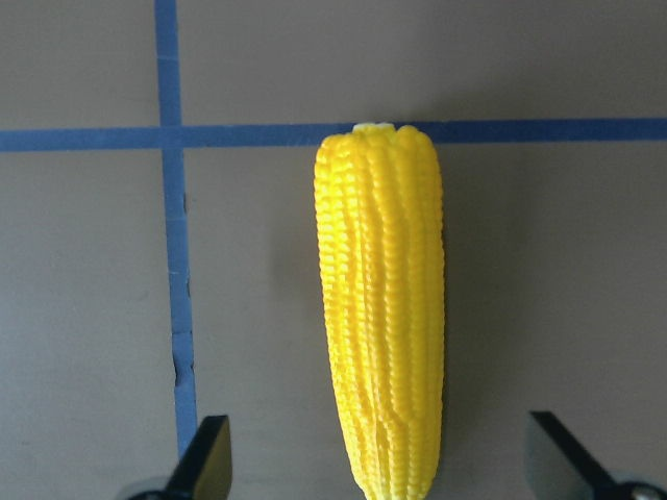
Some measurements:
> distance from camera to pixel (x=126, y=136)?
Looks like 22.6 centimeters.
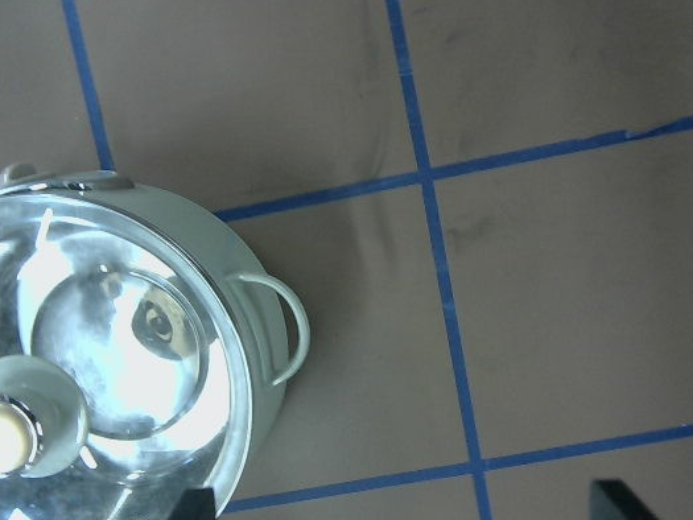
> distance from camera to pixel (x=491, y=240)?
Looks like 47.2 centimeters.
